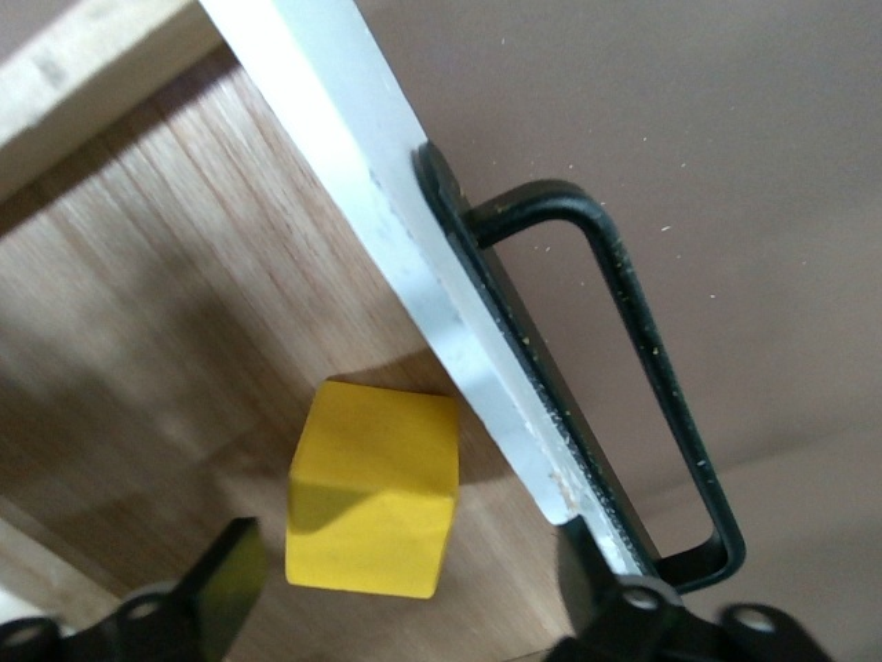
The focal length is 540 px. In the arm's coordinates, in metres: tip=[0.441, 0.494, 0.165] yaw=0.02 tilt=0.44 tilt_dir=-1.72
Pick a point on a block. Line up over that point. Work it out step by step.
Block: pixel (375, 468)
Where the gripper would land: (409, 527)
Offset right in the image ≈ -0.010 m
Offset up in the image ≈ 0.020 m
Image right, in the arm's axes = (cos(yaw), sin(yaw)) = (cos(0.02), sin(0.02)) = (1.000, 0.020)
Image up, in the arm's axes = (-sin(yaw), cos(yaw)) = (-0.020, 1.000)
Move = offset right × image right + offset up × image up = -0.010 × (1.000, 0.020) + 0.020 × (-0.020, 1.000) = (-0.010, 0.020) m
Goal = tip + move = (0.441, 0.494) + (-0.010, 0.020) = (0.431, 0.514) m
Length of the move = √((-0.010)² + 0.020²) = 0.022 m
Lined up already (within 0.02 m)? 0.022 ≥ 0.02, so no
